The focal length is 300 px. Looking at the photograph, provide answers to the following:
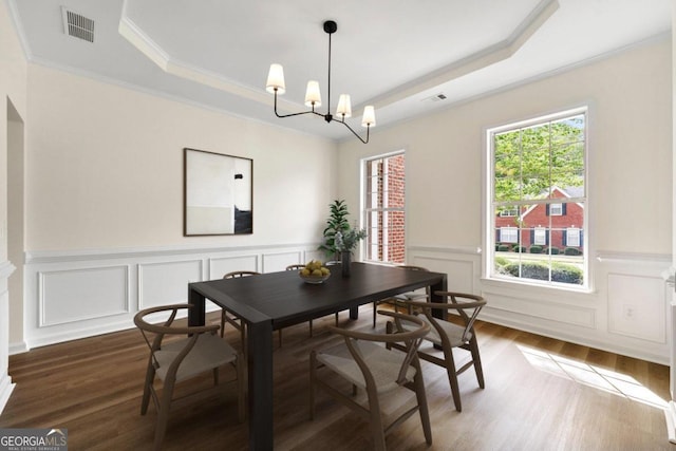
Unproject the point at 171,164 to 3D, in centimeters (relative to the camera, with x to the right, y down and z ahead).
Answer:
(-211, -78, 374)

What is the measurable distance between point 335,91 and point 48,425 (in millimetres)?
4002

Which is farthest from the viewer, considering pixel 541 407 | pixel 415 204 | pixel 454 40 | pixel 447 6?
pixel 415 204

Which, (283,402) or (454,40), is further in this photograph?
(454,40)

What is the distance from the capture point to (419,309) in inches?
114

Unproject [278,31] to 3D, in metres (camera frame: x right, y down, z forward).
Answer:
(-0.54, -1.77, 2.69)

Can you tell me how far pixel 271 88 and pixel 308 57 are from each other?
1.12m

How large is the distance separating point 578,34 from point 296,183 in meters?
3.89

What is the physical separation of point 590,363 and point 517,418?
1303mm

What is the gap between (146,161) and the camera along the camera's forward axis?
11.7ft

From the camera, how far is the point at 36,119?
2.89 m

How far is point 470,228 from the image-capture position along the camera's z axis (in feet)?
12.6

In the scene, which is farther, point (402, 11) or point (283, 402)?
point (402, 11)

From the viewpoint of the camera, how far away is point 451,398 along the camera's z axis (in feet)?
6.82

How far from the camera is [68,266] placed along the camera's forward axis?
3.07m

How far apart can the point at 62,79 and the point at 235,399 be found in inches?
140

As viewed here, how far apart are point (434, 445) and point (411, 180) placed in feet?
11.4

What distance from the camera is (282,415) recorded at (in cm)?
191

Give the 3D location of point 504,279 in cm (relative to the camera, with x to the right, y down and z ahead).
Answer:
(203, 66, 361)

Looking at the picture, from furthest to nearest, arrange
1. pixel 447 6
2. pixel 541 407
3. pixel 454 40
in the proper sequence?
pixel 454 40 > pixel 447 6 > pixel 541 407

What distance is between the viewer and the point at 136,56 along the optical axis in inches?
112

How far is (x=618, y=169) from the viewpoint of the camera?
2803mm

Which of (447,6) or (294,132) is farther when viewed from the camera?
(294,132)
